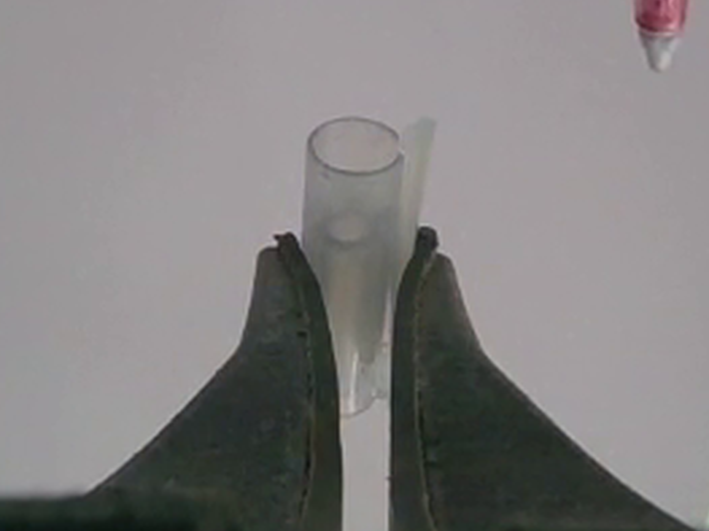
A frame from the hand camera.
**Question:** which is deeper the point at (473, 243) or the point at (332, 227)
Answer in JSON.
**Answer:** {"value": "point at (473, 243)"}

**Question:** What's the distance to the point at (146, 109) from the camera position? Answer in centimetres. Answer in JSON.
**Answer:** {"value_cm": 76.2}

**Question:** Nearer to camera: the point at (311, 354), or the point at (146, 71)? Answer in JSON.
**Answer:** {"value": "point at (311, 354)"}

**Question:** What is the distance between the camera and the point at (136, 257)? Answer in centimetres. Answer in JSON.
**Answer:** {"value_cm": 76.3}

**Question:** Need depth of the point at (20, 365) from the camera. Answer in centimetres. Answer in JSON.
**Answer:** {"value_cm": 74.3}

